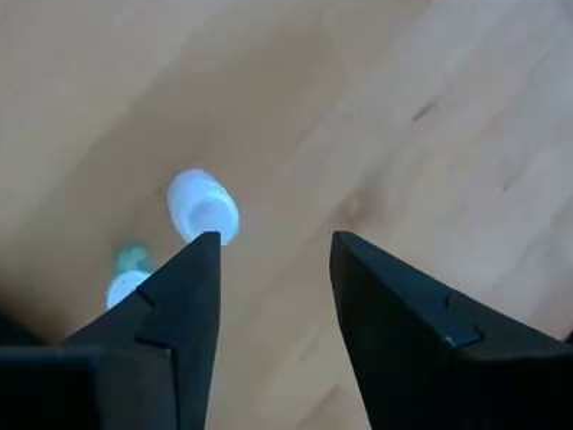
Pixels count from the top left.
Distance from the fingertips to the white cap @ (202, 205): 132 mm.
